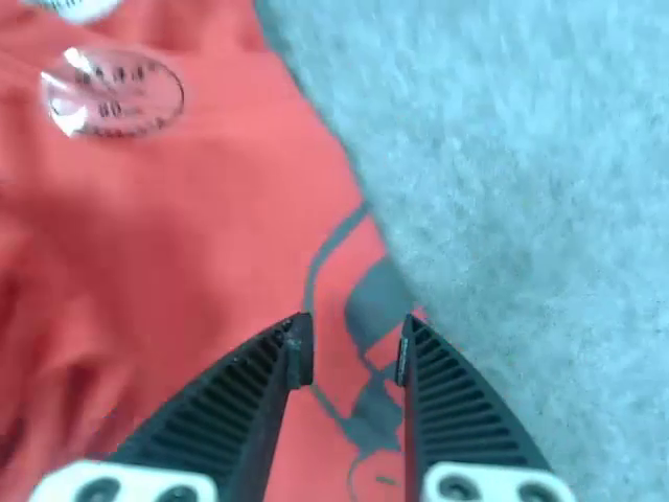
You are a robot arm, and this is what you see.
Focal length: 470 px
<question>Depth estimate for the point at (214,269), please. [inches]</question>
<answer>6.2 in.</answer>
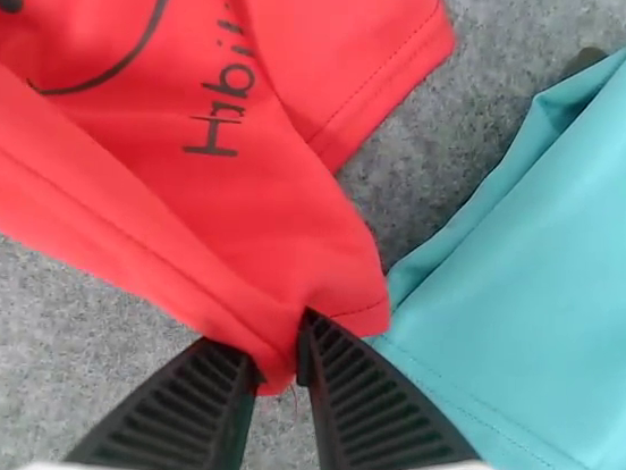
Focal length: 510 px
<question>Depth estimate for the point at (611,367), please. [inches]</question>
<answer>7.6 in.</answer>
